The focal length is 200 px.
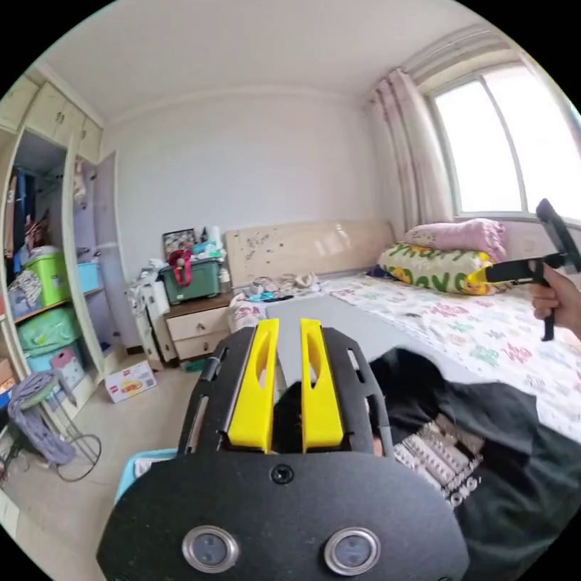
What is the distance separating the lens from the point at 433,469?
20.3 centimetres

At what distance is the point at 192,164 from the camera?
7.049 feet

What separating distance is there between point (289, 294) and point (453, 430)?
5.310 feet

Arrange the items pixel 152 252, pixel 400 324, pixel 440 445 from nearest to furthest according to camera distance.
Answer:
pixel 440 445 < pixel 400 324 < pixel 152 252

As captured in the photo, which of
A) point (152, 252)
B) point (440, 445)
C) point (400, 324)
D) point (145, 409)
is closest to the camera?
point (440, 445)

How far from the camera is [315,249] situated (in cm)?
260.2

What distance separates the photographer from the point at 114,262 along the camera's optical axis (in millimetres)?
1916

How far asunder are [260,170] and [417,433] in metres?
2.862

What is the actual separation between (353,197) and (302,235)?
991mm

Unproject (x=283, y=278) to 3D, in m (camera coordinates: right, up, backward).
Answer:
(-0.073, 0.129, -2.140)

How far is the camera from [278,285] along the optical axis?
1980 millimetres

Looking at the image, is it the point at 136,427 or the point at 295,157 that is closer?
the point at 136,427

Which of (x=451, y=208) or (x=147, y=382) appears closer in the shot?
(x=147, y=382)

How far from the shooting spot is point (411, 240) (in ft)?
6.395

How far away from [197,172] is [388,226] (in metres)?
2.805

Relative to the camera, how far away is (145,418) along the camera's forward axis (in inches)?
42.97

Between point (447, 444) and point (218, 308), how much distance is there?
1.800 m

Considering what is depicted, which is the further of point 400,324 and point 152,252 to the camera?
point 152,252

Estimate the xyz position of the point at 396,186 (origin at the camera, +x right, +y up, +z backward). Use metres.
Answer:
(1.505, 1.535, -2.468)

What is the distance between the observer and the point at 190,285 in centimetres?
194.0

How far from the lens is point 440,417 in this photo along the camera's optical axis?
0.315 metres

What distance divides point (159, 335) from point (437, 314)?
232.1cm

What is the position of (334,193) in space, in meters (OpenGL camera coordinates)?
(0.608, 1.370, -2.629)
